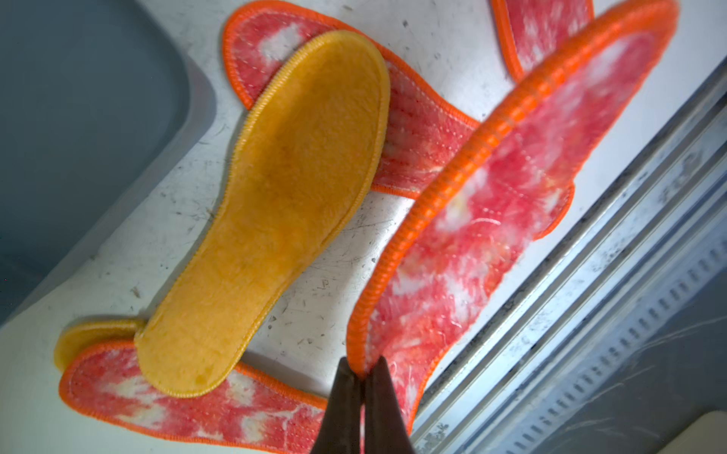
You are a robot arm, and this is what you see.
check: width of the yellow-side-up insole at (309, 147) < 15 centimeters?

Yes.

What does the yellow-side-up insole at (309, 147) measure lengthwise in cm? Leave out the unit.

23.9

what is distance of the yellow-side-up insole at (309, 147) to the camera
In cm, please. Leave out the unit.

14.7

